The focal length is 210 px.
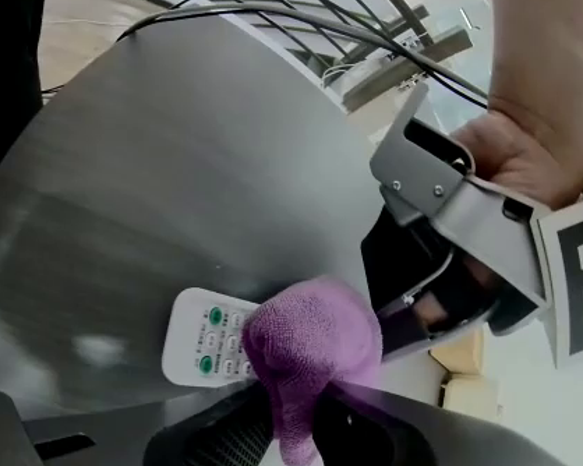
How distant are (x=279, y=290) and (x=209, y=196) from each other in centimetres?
8.9

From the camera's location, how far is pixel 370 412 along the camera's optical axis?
2.09 inches

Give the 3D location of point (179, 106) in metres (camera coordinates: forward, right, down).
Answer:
(0.158, -0.091, -0.109)

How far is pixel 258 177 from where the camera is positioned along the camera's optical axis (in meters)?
0.185

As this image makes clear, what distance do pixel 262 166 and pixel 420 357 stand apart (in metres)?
0.379

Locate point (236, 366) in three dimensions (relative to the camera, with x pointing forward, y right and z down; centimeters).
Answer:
(11.5, -3.6, 8.4)

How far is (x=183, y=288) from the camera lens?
115 millimetres

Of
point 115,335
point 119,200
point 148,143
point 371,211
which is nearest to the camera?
point 115,335

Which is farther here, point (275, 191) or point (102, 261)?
point (275, 191)

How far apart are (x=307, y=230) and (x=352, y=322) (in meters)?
0.121

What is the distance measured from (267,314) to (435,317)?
0.264 ft

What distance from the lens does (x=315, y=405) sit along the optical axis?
0.074 meters

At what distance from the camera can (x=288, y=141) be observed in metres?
0.232

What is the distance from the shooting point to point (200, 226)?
0.136 m

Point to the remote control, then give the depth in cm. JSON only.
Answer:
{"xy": [201, 336], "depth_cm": 10.8}

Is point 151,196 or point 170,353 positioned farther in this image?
point 151,196

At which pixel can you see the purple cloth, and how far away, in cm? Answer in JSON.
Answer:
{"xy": [320, 328], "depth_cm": 8.3}

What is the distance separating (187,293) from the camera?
11.3 cm

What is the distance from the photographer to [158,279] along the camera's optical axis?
108 mm
